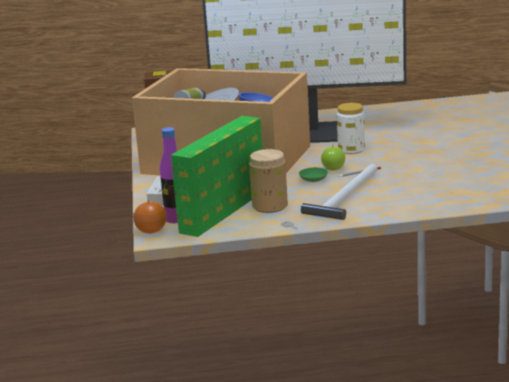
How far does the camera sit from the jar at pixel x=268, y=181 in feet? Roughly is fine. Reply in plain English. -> Depth: 8 feet.
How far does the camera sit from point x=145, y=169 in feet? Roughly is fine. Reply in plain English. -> Depth: 9 feet.
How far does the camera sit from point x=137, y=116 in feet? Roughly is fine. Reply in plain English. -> Depth: 9 feet.
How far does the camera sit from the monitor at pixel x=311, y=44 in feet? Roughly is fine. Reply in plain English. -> Depth: 10 feet.
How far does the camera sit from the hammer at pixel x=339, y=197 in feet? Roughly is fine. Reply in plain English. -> Depth: 8 feet.
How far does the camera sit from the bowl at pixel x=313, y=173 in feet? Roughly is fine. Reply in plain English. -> Depth: 9 feet.
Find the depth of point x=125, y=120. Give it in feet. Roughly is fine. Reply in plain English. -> Roughly 18 feet from the viewpoint.
